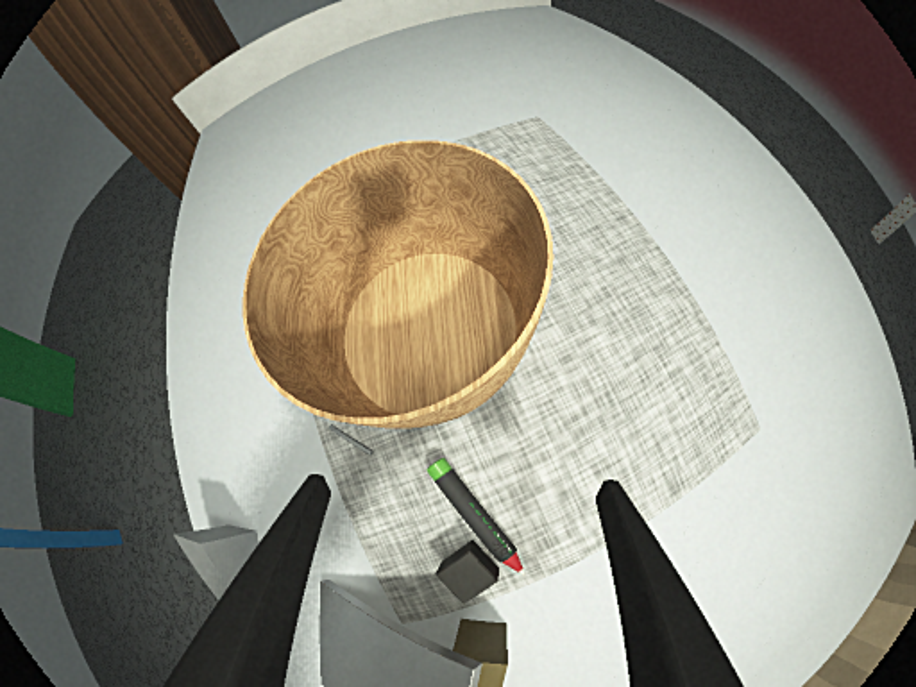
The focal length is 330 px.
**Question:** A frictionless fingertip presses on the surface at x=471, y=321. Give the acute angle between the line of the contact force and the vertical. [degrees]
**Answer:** ~0 degrees

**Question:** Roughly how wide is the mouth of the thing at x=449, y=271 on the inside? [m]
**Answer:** ~0.180m

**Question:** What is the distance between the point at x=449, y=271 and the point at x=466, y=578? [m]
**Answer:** ~0.265m

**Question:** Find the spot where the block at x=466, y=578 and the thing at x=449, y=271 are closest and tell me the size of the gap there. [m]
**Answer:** ~0.097m

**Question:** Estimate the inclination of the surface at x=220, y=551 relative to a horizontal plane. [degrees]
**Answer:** ~90 degrees

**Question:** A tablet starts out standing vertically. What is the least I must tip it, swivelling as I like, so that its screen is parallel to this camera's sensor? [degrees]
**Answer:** ~71 degrees

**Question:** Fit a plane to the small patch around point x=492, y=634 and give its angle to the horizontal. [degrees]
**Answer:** ~90 degrees

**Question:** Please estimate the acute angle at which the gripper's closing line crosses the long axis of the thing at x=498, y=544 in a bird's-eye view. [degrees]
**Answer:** ~52 degrees

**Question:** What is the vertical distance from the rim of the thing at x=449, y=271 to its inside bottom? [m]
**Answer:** ~0.130m

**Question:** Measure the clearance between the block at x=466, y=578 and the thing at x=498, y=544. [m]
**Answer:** ~0.005m

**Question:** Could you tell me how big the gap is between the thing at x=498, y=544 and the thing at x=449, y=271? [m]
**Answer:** ~0.028m

